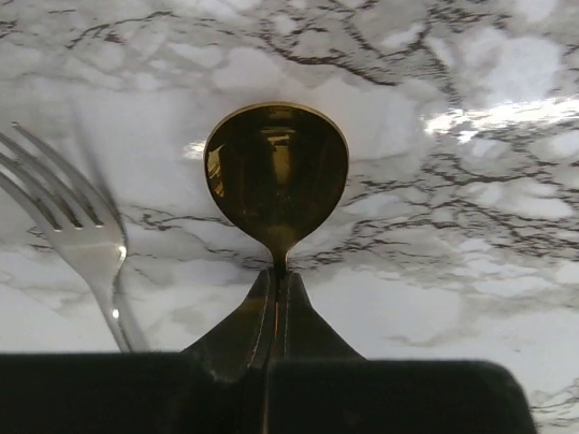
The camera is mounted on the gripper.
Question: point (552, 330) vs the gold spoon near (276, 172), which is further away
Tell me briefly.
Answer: It's point (552, 330).

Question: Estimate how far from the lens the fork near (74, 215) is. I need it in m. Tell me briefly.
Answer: The depth is 0.140 m.

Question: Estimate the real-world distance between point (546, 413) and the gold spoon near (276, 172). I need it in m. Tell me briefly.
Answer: Estimated: 0.187 m.

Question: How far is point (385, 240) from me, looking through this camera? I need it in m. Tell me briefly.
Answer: Roughly 0.145 m.

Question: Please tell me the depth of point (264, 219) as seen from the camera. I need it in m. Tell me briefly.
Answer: About 0.129 m.

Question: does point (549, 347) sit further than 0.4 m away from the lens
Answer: No

